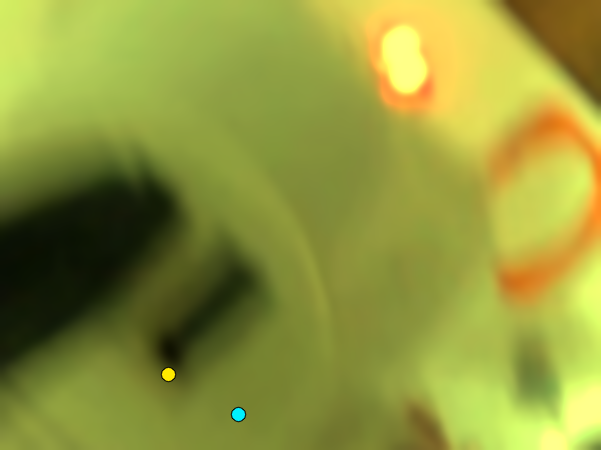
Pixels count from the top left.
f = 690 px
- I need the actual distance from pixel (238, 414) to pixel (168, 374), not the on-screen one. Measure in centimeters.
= 0.7
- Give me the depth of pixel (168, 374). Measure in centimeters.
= 6.0
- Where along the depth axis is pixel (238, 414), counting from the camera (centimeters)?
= 6.0
